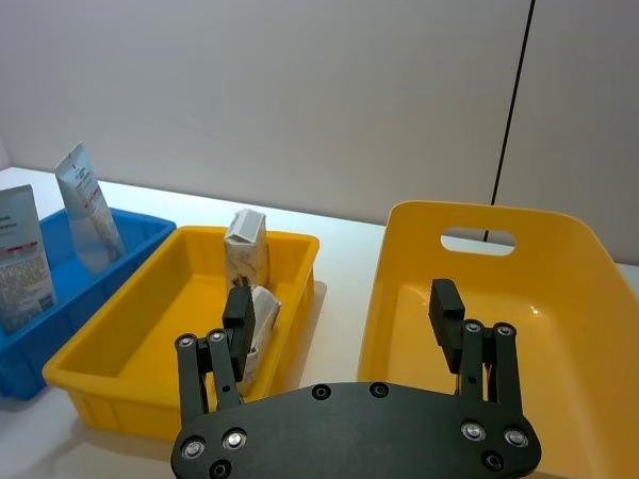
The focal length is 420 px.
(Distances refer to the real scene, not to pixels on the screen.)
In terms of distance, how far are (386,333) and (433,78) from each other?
1.067ft

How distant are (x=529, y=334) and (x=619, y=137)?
0.259m

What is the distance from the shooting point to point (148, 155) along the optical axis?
744 millimetres

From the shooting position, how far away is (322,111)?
0.602 metres

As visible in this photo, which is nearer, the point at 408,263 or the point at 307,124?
the point at 408,263

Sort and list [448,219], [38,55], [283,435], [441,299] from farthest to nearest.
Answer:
[38,55] → [448,219] → [441,299] → [283,435]

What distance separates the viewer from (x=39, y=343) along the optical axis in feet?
1.274

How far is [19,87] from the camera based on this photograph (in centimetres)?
73.6

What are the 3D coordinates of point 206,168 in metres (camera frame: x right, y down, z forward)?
(-0.196, -0.123, 0.726)

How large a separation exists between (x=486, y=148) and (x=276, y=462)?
53.4 cm

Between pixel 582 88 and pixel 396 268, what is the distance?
0.300 meters

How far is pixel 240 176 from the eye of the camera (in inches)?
28.06

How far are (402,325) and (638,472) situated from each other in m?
0.232

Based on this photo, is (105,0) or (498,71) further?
(105,0)

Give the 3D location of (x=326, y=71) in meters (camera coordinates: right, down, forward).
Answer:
(0.010, -0.230, 0.569)

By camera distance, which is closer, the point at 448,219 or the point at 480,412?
the point at 480,412

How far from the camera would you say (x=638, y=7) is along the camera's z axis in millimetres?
420

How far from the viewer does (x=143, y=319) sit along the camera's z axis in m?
0.456

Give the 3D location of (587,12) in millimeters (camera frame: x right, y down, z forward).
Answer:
(288, -244, 437)

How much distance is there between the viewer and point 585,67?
46.2cm

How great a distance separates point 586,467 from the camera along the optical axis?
0.336 m

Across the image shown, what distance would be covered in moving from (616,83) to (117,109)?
2.365ft

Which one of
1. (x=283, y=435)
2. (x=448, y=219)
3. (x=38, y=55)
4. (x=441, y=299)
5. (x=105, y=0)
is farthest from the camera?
(x=38, y=55)
